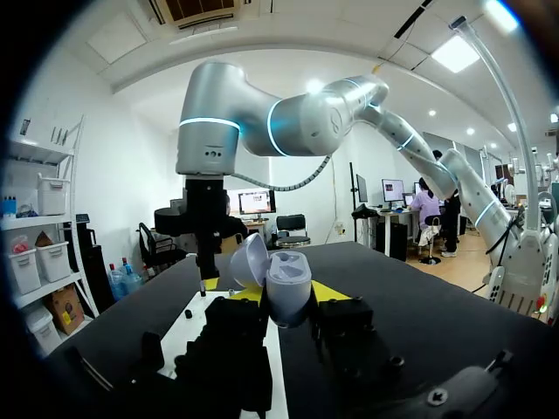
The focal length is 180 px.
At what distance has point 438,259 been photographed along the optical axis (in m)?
1.80

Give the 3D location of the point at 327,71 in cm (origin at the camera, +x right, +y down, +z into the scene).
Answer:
(48.0, -175.4, 173.8)

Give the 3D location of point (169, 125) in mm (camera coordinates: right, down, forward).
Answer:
(-2071, -1540, 2464)

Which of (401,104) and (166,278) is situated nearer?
(166,278)

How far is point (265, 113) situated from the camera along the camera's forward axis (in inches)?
9.61

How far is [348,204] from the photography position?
3.02 meters

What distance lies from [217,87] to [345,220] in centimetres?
303.0

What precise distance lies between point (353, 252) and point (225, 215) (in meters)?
0.44

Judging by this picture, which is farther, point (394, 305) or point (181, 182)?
point (181, 182)

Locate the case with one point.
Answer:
(286, 281)

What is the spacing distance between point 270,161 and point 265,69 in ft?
4.90

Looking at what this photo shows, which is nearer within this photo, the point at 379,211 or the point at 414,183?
the point at 379,211

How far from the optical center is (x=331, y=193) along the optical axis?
299.0 centimetres

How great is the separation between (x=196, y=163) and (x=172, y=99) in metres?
2.65

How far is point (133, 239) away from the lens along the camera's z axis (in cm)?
172.5

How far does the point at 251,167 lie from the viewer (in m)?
2.86

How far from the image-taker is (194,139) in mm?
208

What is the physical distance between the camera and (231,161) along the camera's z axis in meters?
0.25
